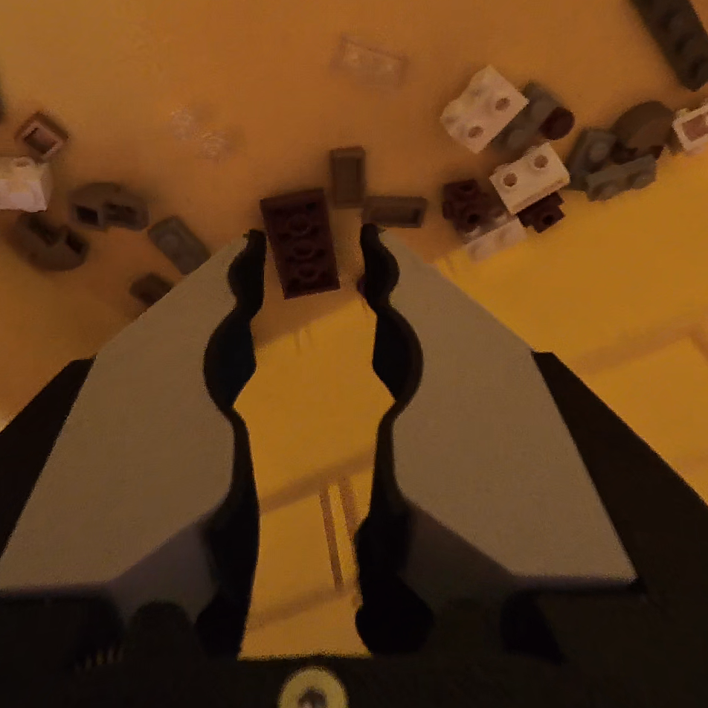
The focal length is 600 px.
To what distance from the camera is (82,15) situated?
4.24 inches

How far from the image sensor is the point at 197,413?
0.085m

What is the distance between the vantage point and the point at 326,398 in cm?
16.8

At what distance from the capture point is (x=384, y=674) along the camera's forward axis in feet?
0.183

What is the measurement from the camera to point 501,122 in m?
0.131

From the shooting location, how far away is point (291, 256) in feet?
0.509
